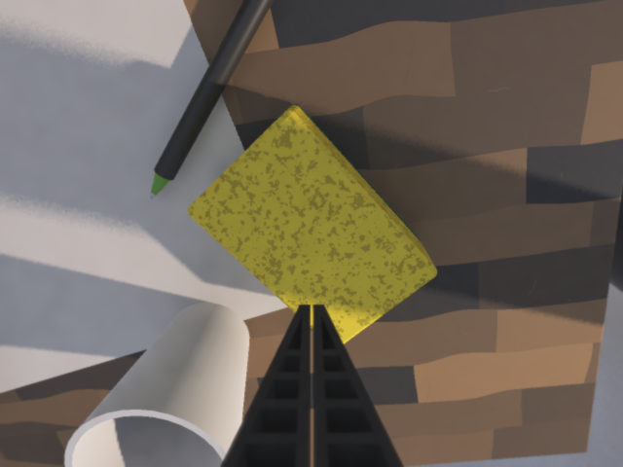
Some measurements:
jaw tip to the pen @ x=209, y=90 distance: 11.8 cm
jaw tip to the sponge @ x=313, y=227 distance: 5.2 cm
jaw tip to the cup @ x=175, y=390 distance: 6.7 cm
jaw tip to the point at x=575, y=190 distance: 16.4 cm
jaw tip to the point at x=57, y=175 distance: 16.5 cm
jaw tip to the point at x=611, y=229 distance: 18.2 cm
